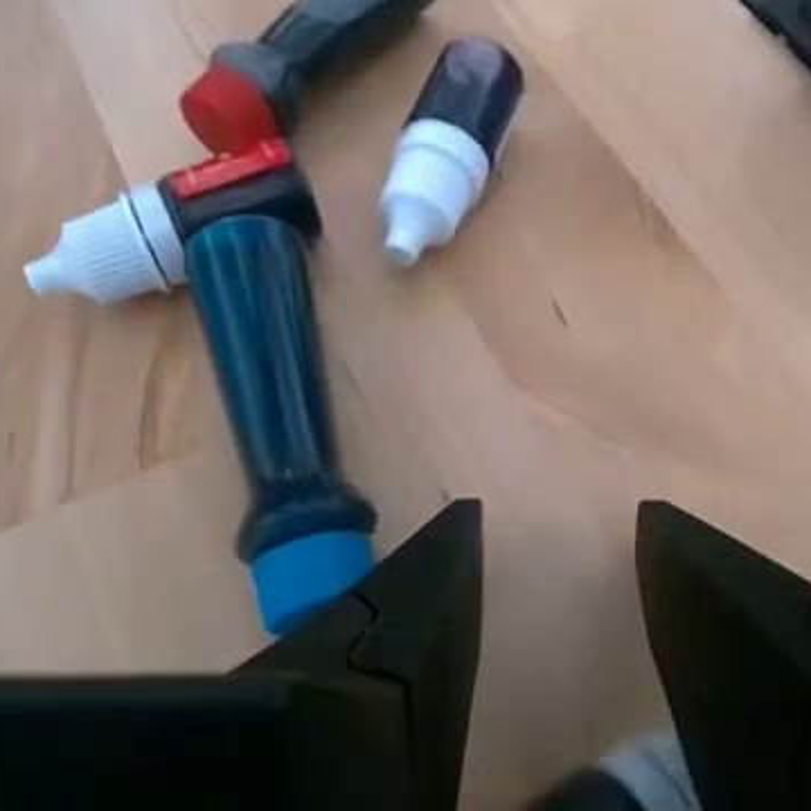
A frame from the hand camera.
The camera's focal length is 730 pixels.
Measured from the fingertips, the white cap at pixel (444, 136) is 7.0 cm away.
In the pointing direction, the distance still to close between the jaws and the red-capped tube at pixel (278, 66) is 4.8 cm.
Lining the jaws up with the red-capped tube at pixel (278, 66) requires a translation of 5.0 cm to the left and 6.9 cm up.
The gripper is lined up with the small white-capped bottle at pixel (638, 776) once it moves 0.9 cm to the right and 2.3 cm down.
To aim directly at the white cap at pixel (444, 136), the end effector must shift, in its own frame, up.
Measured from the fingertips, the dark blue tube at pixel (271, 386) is 4.8 cm away.
